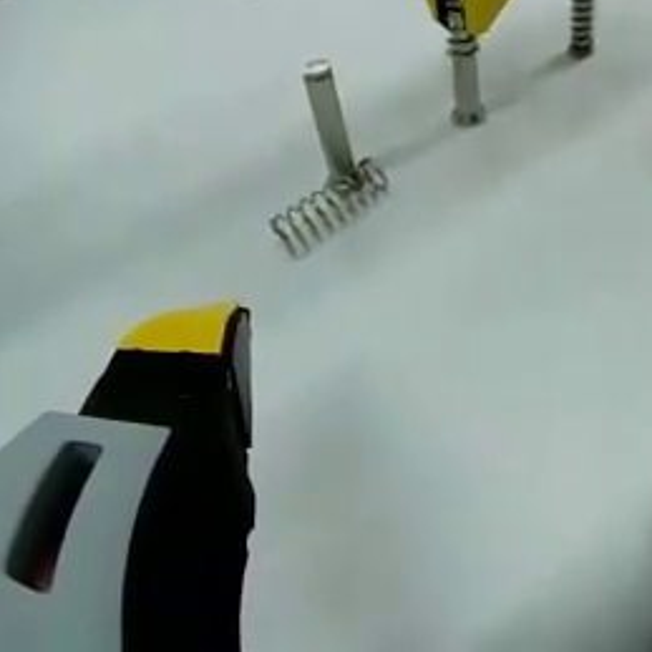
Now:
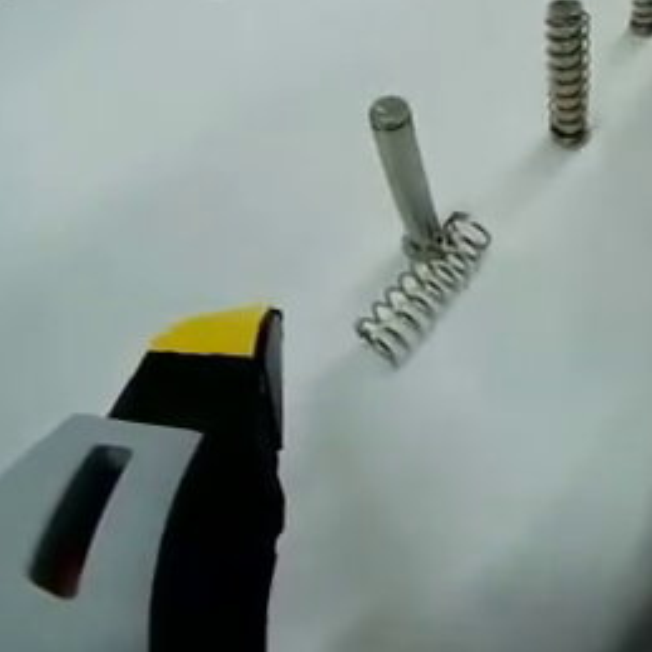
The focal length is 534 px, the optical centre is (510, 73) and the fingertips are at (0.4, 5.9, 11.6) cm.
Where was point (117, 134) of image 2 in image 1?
[144, 91]
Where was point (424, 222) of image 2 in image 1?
[340, 161]
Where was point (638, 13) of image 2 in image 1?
[576, 37]
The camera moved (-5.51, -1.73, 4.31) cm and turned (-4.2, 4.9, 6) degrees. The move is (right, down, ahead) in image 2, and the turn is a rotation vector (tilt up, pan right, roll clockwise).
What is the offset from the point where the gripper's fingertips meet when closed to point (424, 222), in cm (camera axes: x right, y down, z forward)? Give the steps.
In image 1: (340, 161)
Lens distortion: small
Corrected for the turn = (340, 161) rotated by (4.2, -4.9, -6) degrees = (299, 143)
Shift in x = 299 - 424 = -125 px
Pixels from centre = 299 - 510 = -211 px
Depth = (focal length * move right - pixels from centre * move ahead) / shift = (534 * (-5.51) - (-211) * 4.31) / (-125) = (-2942.34 - (-909.41)) / (-125) = -2032.93 / (-125) = 16.3 cm
Right of the camera ≈ -2.7 cm
Down from the camera ≈ 4.7 cm
Offset = (right, down, depth) - fingertips = (-2.7, 4.7, 16.3) - (0.4, 5.9, 11.6) = (-3.1, -1.2, 4.7) cm
Is that point where the fingertips would close? no
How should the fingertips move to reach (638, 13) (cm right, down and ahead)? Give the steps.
In image 1: (576, 37)
Lens distortion: small
Corrected for the turn = (576, 37) rotated by (4.2, -4.9, -6) degrees = (524, -7)
Shift in x = 524 - 638 = -114 px
Pixels from centre = 524 - 510 = 14 px
Depth = (focal length * move right - pixels from centre * move ahead) / shift = (534 * (-5.51) - 14 * 4.31) / (-114) = (-2942.34 - 60.34) / (-114) = -3002.68 / (-114) = 26.3 cm
Right of the camera = (x - centre x) * depth / focal length = (638 - 510) * 26.3 / 534 = 6.3 cm
Down from the camera = (y - centre y) * depth / focal length = (13 - 73) * 26.3 / 534 = -3.0 cm
Offset = (right, down, depth) - fingertips = (6.3, -3.0, 26.3) - (0.4, 5.9, 11.6) = (5.9, -8.9, 14.7) cm
Is that point where the fingertips would close? no
